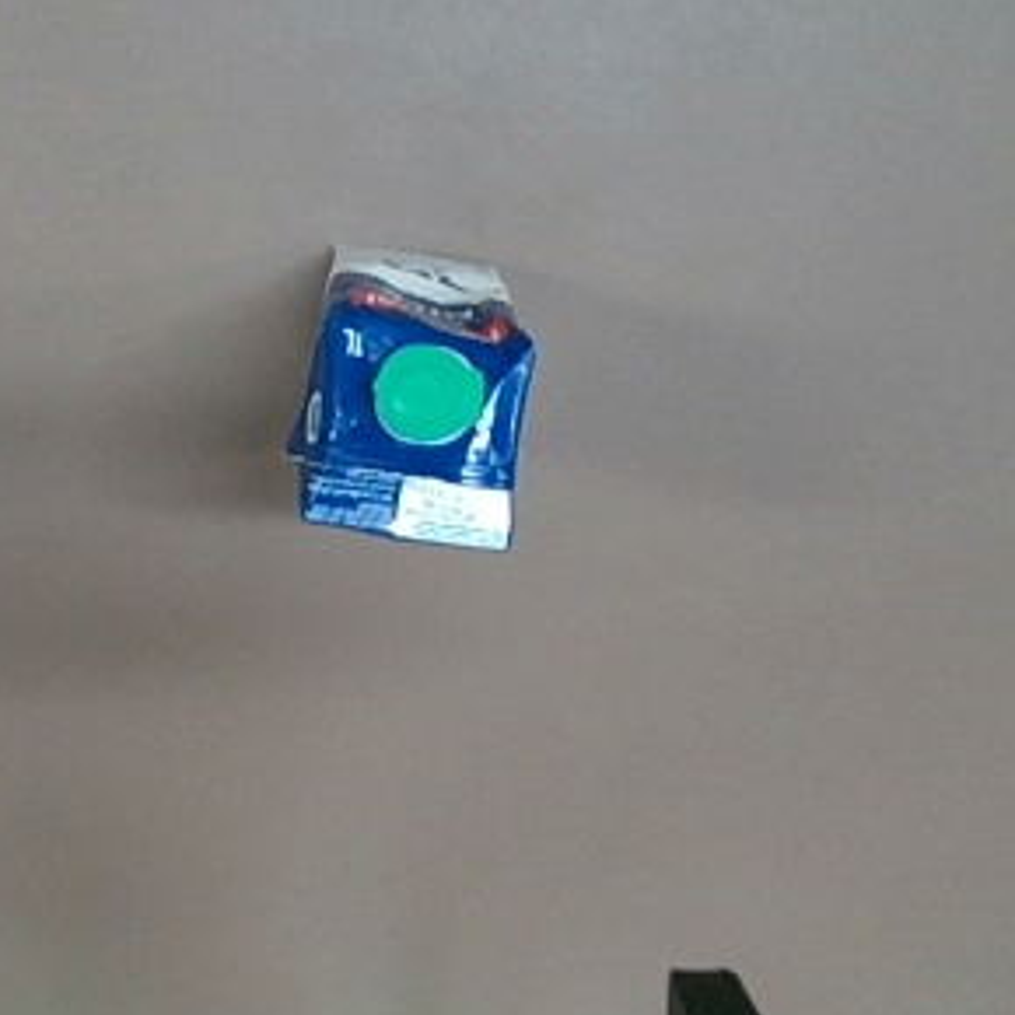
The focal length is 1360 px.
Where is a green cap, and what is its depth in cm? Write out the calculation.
Pixel: (428, 400)
Opposite edges: (376, 395), (484, 395)
Span in pixels = 484 − 376 = 108 px
True span ≈ 3.5 cm
Depth = focal length × true span / span in pixels = 1360 × 3.5 / 108 = 44.1 cm
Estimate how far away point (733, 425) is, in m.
0.649
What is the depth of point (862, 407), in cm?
64.9
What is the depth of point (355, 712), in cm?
67.9
